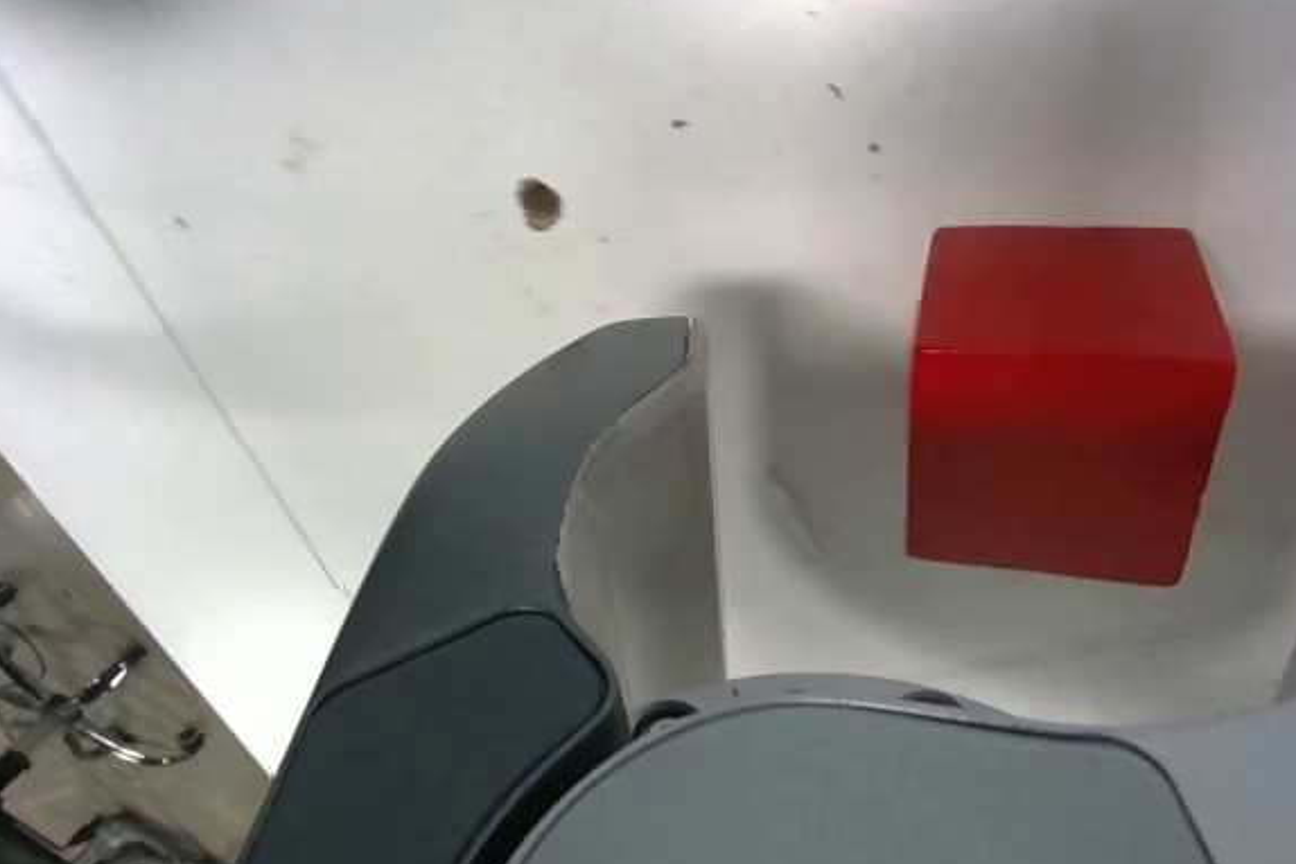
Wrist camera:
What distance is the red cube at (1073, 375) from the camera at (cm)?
11.5 cm.
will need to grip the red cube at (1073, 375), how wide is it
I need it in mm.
39 mm.
